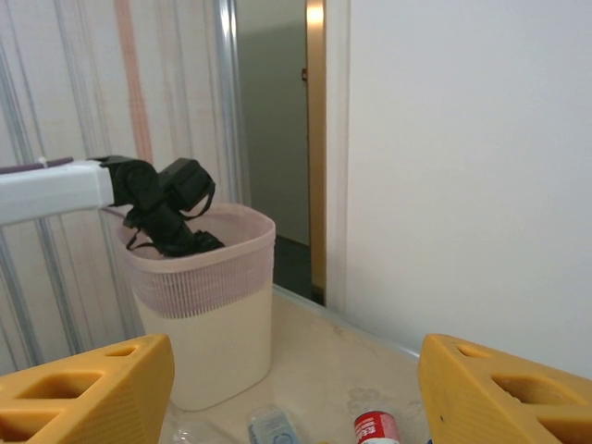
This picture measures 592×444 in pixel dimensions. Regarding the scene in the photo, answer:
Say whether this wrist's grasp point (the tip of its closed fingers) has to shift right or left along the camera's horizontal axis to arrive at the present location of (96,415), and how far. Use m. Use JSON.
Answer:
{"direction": "left", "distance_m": 0.034}

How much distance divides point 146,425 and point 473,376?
0.230 feet

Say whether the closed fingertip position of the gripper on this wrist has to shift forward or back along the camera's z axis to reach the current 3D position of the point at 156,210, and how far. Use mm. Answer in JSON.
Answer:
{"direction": "forward", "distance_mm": 425}

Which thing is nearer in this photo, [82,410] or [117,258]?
[82,410]

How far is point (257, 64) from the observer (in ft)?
9.923

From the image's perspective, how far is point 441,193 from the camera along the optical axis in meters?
0.708

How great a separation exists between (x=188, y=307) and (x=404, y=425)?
0.400m

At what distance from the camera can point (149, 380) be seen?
0.268 feet

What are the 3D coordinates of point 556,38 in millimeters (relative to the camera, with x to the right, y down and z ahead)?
(383, -264, 527)

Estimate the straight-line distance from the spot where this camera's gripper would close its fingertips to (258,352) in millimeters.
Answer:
616

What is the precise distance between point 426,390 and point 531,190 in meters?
0.628

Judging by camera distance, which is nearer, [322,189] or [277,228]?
[322,189]

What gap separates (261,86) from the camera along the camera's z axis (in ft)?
10.045

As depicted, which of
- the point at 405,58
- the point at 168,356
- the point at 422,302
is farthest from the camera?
the point at 422,302

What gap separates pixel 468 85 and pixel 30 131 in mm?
788

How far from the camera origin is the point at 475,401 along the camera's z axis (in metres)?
0.067

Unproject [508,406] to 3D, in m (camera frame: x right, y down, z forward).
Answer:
(0.036, 0.031, 0.060)

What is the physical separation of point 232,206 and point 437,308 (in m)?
0.488

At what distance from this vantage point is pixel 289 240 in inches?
132.35

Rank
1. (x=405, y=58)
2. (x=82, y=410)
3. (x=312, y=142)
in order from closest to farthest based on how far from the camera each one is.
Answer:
(x=82, y=410)
(x=405, y=58)
(x=312, y=142)

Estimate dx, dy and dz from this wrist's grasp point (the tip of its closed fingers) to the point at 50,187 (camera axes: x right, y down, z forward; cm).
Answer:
(-28.2, -7.1, 32.4)

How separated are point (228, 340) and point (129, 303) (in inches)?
15.16

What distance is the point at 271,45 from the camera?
9.406 ft

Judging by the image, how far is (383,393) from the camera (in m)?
0.658

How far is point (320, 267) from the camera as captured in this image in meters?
1.008

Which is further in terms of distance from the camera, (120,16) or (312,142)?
(312,142)

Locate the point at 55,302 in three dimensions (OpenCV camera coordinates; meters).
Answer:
(-0.495, 0.171, 0.751)
